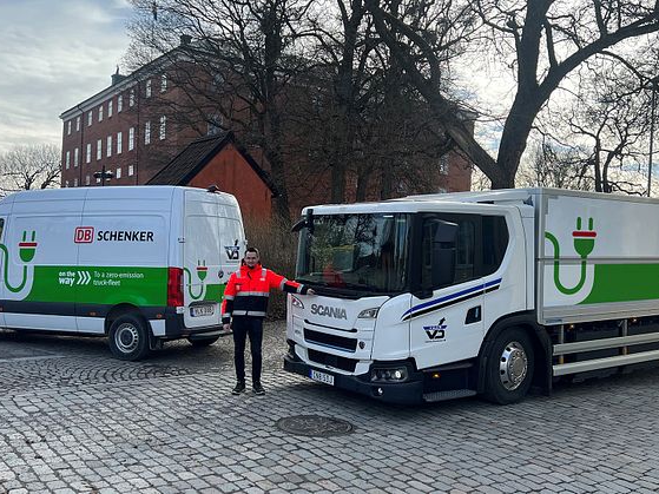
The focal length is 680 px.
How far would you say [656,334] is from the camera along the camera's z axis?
31.1 feet

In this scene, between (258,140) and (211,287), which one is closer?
(211,287)

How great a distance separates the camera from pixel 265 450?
240 inches

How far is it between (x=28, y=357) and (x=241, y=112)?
21145mm

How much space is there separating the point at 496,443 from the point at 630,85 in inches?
701

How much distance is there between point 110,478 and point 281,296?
10769 mm

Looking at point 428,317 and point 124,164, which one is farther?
point 124,164

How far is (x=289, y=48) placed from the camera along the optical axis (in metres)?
25.7

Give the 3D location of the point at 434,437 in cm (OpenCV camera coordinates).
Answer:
(103, 188, 662)

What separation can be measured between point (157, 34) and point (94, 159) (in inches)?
1745

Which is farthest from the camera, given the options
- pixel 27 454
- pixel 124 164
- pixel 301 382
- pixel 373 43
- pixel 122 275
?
pixel 124 164

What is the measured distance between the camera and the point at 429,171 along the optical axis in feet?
81.2

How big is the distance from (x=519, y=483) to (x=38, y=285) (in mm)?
8840

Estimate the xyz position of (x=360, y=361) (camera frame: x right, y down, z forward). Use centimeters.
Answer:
(33, 123, 729)

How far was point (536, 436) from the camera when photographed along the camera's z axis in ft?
21.9

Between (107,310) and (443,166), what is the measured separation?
19296mm

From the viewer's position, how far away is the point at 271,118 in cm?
2677

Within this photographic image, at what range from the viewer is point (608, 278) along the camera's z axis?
8.80 metres

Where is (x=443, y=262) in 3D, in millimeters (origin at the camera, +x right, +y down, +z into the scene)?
(1221, 164, 7168)

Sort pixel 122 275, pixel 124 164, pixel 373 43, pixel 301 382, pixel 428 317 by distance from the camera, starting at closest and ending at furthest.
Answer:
pixel 428 317 → pixel 301 382 → pixel 122 275 → pixel 373 43 → pixel 124 164

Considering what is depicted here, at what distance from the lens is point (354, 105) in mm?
23773

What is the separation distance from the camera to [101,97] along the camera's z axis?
67502 millimetres
